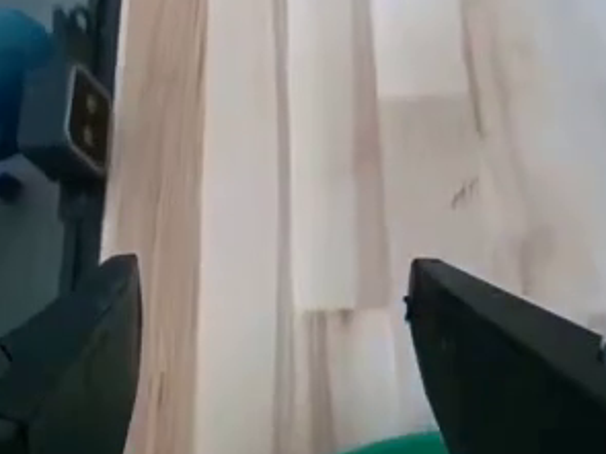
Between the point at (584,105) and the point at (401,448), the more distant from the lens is the point at (584,105).
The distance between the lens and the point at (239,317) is 30 cm.
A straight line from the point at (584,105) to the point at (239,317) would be 19 cm long.
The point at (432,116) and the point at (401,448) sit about 15 cm from each other.
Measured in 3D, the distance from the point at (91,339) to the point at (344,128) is 26 cm.
